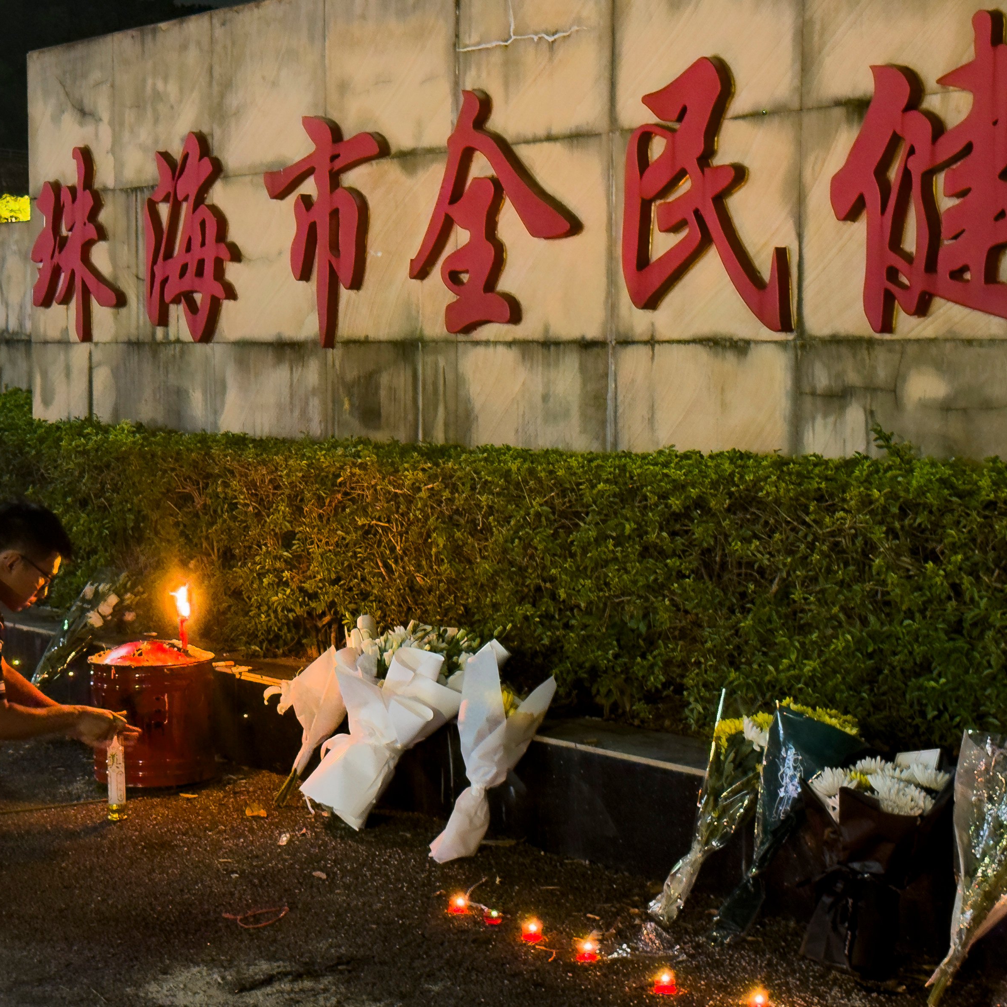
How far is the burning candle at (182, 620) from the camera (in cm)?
568.4
